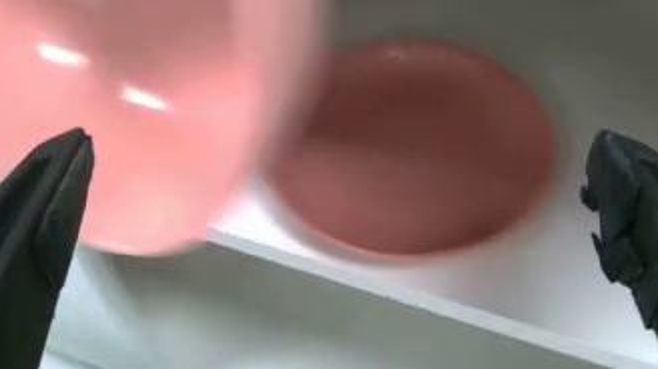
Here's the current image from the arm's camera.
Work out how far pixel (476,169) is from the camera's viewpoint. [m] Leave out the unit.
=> 0.354
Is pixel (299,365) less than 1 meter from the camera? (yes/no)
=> yes
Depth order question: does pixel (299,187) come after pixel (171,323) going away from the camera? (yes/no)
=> no
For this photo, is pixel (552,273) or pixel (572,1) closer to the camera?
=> pixel (552,273)
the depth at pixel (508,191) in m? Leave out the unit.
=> 0.344
